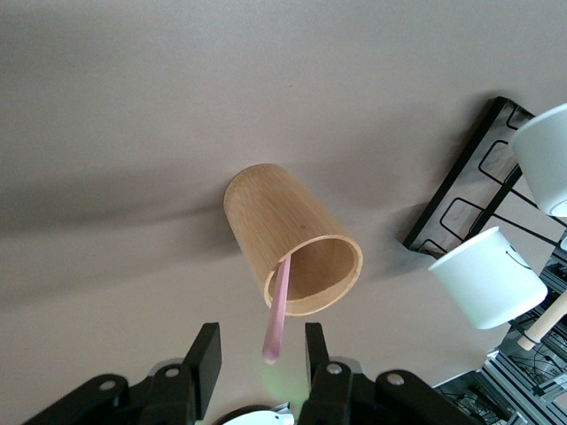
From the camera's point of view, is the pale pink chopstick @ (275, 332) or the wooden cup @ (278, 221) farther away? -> wooden cup
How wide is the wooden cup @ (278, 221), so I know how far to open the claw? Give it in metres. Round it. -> 0.07
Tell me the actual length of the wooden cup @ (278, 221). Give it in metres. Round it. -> 0.14
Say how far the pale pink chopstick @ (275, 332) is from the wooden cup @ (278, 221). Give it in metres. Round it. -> 0.11
